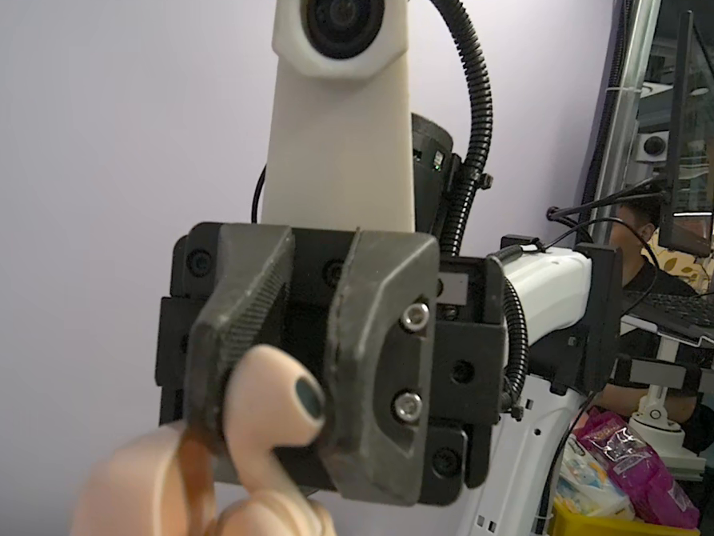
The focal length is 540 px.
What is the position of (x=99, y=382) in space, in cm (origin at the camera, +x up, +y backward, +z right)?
(-14.6, -68.6, -35.4)

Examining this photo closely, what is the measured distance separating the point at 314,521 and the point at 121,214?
26.59 inches

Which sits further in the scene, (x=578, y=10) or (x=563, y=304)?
(x=578, y=10)

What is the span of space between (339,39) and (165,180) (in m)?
0.582

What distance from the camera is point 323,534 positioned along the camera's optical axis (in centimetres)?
7.7

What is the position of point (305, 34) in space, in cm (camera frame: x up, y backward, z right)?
(6.1, -15.6, -1.6)

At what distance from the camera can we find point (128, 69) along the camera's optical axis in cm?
65.7

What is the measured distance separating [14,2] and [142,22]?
0.149 meters

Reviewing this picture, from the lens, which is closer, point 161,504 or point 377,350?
point 161,504

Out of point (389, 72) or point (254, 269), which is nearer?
point (254, 269)

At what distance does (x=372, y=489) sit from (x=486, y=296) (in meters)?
0.072

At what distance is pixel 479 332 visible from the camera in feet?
0.545

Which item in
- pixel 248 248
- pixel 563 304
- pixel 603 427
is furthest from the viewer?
pixel 603 427

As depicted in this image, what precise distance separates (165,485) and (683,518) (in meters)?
0.978

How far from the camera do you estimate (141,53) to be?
2.162 feet

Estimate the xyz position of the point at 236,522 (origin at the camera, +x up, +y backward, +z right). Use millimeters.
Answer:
(-33, -71, -17)

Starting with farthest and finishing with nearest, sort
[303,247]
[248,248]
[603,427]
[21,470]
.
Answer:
1. [603,427]
2. [21,470]
3. [303,247]
4. [248,248]

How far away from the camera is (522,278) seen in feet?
1.306

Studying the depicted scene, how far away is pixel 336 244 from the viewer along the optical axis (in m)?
0.152

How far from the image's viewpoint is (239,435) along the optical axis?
0.081m

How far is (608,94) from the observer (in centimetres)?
81.4

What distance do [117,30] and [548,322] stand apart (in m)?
0.581

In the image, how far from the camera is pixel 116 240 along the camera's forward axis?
2.210 feet
